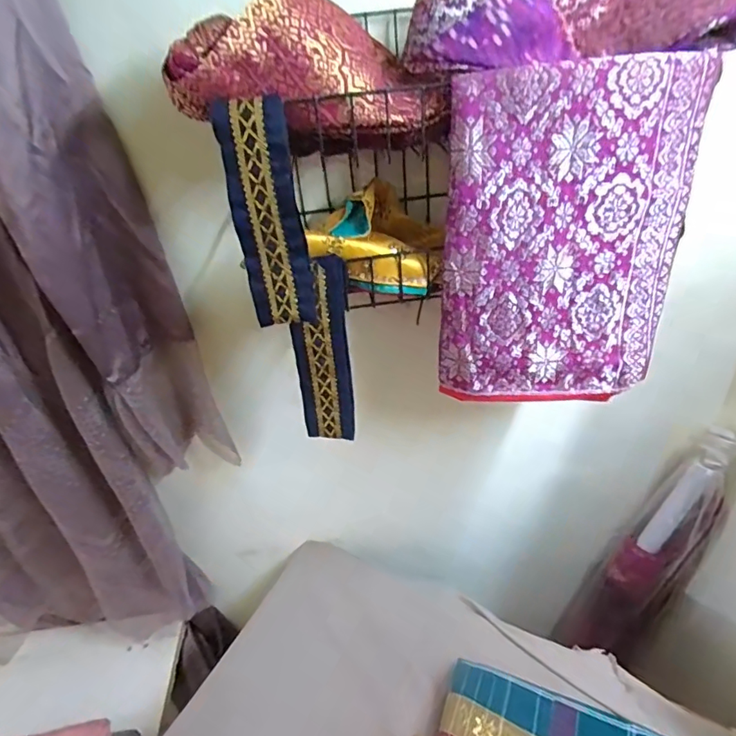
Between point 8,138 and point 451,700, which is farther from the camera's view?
point 451,700

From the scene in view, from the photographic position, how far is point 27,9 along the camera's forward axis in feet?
1.18

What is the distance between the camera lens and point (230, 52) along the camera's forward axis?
34.1 cm

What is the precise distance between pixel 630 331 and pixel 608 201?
128 millimetres

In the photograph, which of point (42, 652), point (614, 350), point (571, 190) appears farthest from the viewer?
point (42, 652)

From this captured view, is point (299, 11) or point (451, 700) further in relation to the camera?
point (451, 700)

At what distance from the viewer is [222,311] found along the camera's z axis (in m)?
0.55

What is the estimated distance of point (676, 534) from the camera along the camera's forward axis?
29.46 inches

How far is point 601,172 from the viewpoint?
1.327 feet

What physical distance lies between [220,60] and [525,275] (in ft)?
0.96

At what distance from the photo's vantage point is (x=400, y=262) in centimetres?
44.2

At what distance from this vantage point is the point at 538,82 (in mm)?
369

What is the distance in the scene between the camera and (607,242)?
0.44 metres

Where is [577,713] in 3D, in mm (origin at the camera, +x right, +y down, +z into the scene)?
(223, 368, 523)

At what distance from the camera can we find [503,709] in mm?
526

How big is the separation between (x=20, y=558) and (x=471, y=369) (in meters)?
0.67

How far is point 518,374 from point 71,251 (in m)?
0.43

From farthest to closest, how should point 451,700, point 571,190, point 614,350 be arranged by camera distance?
point 451,700 → point 614,350 → point 571,190

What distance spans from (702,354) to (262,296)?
648 millimetres

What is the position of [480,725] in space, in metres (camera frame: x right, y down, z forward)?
(0.117, 0.372, 0.511)

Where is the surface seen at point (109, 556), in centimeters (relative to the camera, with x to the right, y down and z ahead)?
(-36.4, 26.6, 69.3)

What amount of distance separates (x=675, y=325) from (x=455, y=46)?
1.796 feet

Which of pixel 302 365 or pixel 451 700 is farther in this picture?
pixel 451 700
